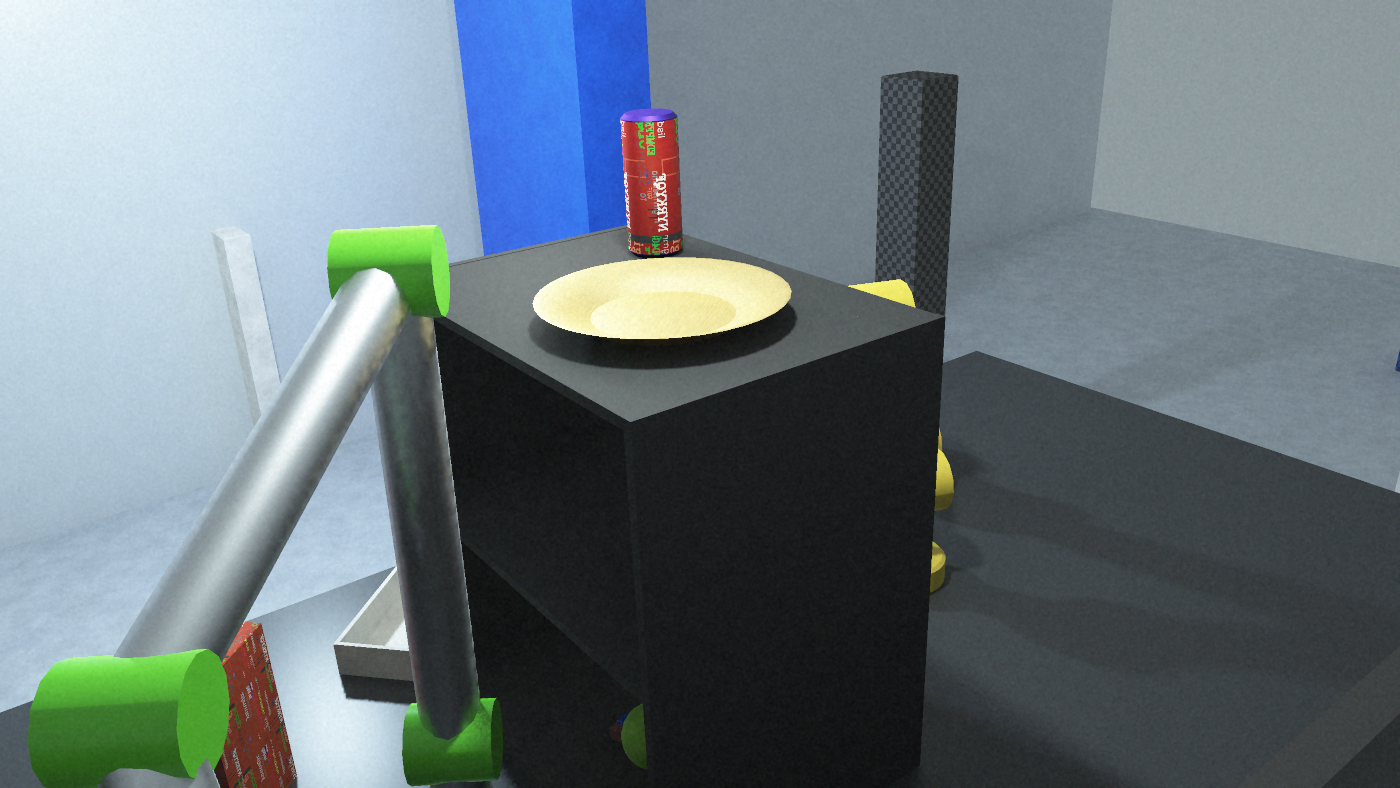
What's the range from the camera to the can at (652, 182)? 1.011 m
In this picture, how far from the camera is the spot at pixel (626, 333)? 0.843 m
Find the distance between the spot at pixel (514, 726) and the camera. 1.102 m
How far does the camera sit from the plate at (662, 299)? 0.916 m
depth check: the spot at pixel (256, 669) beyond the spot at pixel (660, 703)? Yes
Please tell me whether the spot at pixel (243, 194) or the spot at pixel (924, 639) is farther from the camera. The spot at pixel (243, 194)
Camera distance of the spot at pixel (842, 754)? 0.959 m
